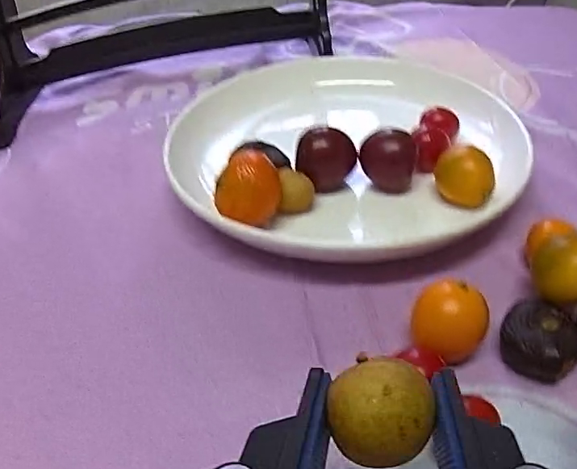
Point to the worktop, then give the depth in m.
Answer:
(64, 313), 0.272 m

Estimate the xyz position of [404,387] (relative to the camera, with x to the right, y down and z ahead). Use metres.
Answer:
(0.023, 0.031, 0.095)

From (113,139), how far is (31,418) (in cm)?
25.4

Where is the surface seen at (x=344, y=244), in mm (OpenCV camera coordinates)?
(28, 5, 246)

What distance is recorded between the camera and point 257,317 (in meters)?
0.259

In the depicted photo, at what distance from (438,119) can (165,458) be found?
28.5 centimetres

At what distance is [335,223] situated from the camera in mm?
302

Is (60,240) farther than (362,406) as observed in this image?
Yes

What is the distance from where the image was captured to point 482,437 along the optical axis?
0.083m

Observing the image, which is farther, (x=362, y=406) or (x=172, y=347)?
(x=172, y=347)

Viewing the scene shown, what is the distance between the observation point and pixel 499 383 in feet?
0.702

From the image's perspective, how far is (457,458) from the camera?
3.07 inches

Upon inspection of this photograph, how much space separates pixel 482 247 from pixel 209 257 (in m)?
0.165

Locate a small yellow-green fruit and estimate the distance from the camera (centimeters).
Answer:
[381,414], 9.3 centimeters

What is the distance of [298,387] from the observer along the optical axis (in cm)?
22.6

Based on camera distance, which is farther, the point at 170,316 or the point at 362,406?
the point at 170,316

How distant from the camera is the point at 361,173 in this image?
339 mm

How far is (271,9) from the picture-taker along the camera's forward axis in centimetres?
47.6

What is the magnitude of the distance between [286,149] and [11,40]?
0.348 m
